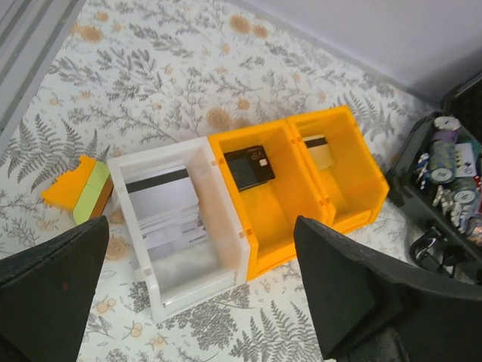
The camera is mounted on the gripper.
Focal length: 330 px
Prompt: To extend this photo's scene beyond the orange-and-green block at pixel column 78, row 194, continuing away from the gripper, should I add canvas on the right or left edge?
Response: Left.

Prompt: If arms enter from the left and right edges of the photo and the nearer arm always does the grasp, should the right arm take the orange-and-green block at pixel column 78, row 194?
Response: No.

